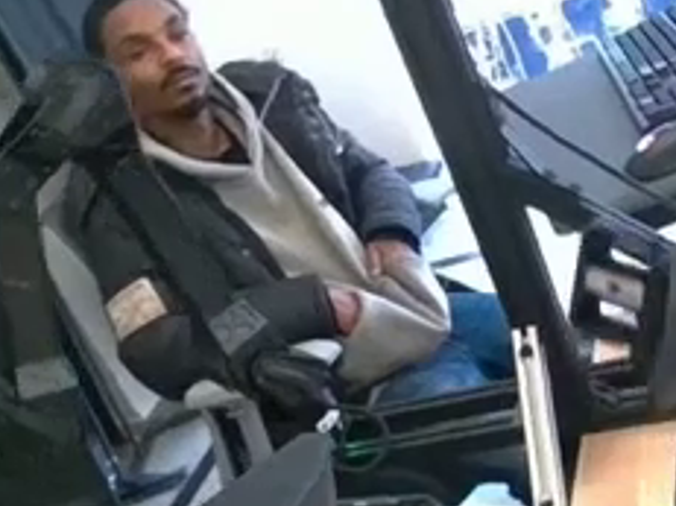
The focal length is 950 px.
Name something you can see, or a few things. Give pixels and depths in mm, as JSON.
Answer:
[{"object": "seated person", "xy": [241, 188], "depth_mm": 1555}]

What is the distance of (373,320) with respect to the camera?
148.6cm

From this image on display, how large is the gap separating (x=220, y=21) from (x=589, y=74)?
214.0 cm

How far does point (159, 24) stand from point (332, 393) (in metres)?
0.862

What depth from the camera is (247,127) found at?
1596mm

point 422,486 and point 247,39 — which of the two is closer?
point 422,486

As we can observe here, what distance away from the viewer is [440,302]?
156.0 centimetres

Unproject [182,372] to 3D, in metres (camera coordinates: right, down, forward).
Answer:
(-0.217, 0.173, 1.372)

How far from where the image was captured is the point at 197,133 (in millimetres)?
1592

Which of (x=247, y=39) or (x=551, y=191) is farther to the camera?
(x=247, y=39)

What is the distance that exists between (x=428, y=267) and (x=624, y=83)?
512 mm

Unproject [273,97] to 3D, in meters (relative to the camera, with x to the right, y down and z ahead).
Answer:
(-0.105, -0.266, 1.667)

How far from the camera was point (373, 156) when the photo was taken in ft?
5.870

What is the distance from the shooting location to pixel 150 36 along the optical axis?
5.010 feet

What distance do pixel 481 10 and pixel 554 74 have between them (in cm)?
227.0

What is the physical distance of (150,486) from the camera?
9.081 ft

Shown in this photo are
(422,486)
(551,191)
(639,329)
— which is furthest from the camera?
(422,486)

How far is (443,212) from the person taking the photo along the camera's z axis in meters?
1.739
